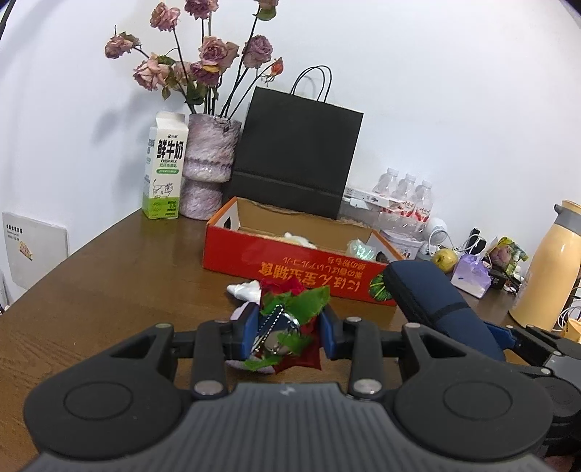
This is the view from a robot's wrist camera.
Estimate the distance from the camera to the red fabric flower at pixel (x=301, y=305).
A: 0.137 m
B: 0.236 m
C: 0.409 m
A

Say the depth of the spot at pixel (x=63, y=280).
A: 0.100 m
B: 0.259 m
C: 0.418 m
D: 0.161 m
B

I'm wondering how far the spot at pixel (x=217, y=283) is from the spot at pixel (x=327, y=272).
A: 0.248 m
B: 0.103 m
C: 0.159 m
C

